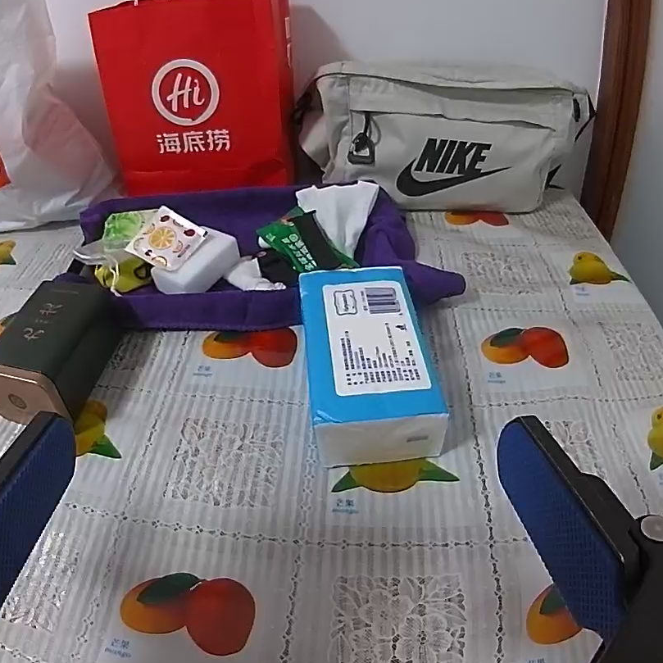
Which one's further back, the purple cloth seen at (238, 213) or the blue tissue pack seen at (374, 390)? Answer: The purple cloth.
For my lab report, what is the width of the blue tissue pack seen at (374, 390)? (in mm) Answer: 88 mm.
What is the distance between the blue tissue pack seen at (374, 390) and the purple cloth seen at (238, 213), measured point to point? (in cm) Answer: 35.3 cm.
